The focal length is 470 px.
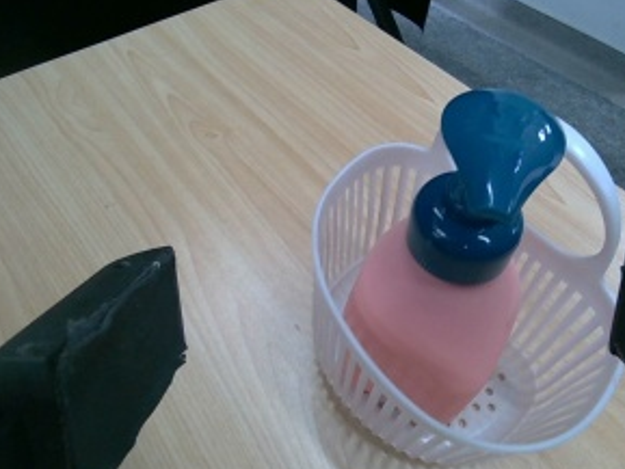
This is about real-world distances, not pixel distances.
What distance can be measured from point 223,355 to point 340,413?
7.1 centimetres

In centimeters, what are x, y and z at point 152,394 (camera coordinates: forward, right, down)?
(8.2, -2.7, 2.7)

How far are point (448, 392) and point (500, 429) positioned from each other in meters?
0.076

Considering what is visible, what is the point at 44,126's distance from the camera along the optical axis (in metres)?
0.373

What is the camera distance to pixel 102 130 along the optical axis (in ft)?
1.210

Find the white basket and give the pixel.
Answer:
(357, 208)

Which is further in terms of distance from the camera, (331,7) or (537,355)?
(331,7)

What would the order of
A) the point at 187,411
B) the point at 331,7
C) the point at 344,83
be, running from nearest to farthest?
the point at 187,411, the point at 344,83, the point at 331,7

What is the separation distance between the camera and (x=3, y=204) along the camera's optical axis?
32.9 cm

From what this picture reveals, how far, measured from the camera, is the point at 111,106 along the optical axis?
38.5cm

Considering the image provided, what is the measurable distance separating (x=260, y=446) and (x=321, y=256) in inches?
4.28

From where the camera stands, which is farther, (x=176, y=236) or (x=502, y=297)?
(x=176, y=236)

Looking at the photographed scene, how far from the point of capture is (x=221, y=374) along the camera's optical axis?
256 millimetres

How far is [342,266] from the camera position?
249mm

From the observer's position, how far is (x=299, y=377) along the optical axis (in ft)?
0.832

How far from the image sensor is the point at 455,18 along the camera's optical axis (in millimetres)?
1564

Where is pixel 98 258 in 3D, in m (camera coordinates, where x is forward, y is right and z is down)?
(0.302, -0.132, 0.015)

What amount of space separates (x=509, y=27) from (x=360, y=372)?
5.413ft
